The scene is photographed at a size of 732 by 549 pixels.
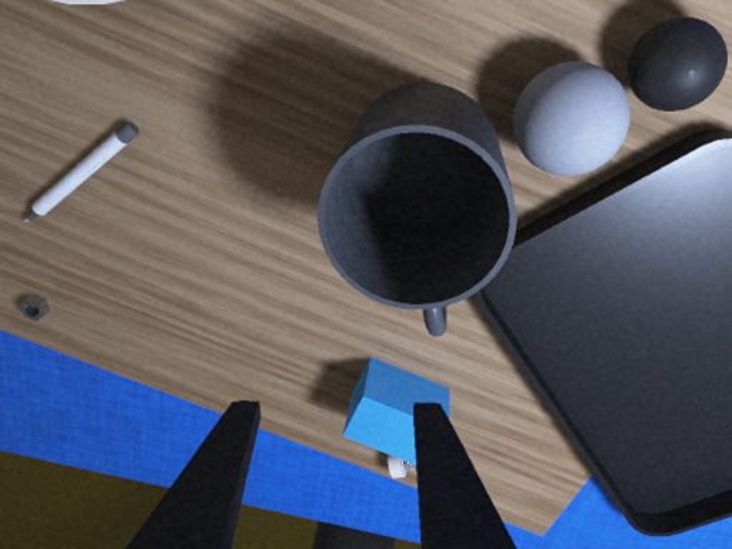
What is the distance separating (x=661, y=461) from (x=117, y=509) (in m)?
1.35

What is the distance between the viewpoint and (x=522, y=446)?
452 mm

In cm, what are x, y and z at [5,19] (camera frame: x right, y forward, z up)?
(-20.8, 35.4, 14.7)

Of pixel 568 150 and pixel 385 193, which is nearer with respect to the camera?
pixel 568 150

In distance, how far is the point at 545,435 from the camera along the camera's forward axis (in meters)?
0.45

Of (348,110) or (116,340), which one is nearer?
(348,110)

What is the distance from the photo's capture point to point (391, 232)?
36.2 cm

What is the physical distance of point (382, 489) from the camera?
0.49 m

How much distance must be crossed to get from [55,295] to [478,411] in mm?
313

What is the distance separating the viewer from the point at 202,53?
350 mm

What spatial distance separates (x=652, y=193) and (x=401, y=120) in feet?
0.57

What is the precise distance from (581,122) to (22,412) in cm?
47.0

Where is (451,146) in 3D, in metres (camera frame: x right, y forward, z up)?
(0.049, 0.353, 0.073)

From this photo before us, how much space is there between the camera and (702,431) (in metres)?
0.42

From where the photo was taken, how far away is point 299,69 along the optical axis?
0.35 meters

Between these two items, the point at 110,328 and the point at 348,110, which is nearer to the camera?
the point at 348,110

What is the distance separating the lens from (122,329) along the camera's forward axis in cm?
44.6
